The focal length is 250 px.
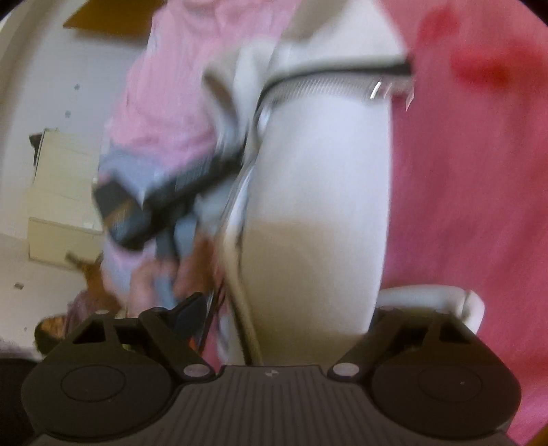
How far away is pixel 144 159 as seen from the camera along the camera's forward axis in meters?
0.48

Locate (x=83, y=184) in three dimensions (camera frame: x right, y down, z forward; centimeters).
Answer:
(-141.0, -37.5, 145.2)

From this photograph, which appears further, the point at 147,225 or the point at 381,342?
the point at 147,225

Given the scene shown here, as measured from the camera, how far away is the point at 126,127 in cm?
50.1

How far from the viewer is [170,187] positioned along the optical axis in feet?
0.76

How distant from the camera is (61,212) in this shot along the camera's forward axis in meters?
1.35

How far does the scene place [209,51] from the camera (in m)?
0.40

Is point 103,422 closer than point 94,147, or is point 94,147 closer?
point 103,422

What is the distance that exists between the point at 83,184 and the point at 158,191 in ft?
5.95

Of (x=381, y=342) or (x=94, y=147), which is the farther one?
(x=94, y=147)

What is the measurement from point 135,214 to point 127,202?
0.02 metres

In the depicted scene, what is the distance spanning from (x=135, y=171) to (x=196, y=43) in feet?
1.05

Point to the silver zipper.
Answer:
[328,84]

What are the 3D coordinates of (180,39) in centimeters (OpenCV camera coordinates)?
(-23.6, -48.5, 46.1)

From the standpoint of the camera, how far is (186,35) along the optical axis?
17.62 inches

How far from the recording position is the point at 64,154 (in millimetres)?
1379

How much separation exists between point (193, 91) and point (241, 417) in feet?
1.70

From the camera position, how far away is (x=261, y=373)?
2.27 inches
